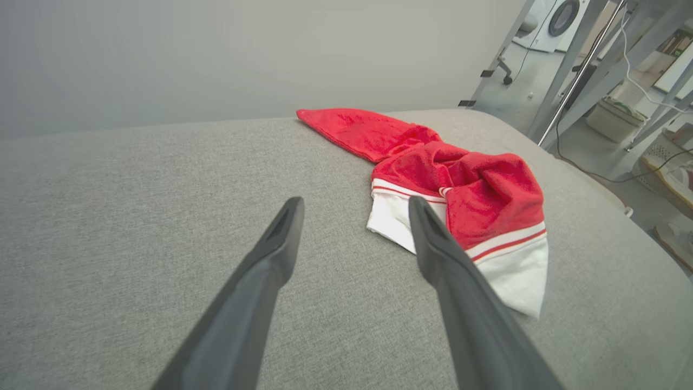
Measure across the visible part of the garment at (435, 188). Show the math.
True span ≈ 34.4 cm
Edge pixels: (296, 112), (547, 250)
Span in the image = √((547 - 296)² + (250 - 112)²) = 286 px
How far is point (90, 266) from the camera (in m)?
0.18
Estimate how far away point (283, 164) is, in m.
0.30
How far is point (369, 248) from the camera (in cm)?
24.2
